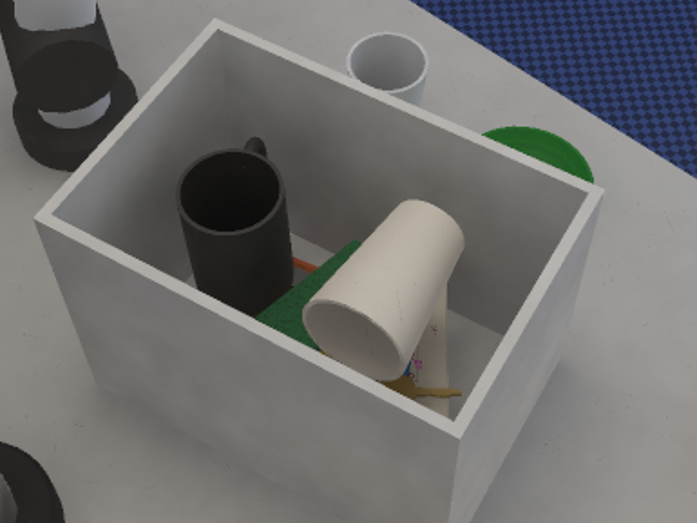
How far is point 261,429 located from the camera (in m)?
0.84

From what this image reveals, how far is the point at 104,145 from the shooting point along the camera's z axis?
31.76 inches

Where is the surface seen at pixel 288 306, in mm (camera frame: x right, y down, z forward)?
(-41, 31, 860)

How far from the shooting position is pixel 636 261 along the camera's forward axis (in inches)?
39.93

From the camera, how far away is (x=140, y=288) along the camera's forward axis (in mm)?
769

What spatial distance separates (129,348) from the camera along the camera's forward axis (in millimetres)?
861

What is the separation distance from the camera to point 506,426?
2.771ft

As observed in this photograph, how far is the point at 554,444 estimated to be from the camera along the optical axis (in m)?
0.93

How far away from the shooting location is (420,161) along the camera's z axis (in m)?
0.85

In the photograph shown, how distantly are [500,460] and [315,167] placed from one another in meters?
0.26

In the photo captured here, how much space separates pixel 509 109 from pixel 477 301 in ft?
0.76

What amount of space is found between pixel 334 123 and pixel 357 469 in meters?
0.24

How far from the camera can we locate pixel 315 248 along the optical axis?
102.2 cm

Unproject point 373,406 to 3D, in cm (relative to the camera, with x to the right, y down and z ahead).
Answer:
(1.5, 8.4, 71.7)

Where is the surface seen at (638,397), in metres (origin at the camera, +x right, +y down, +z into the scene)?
(0.222, 0.104, 0.946)
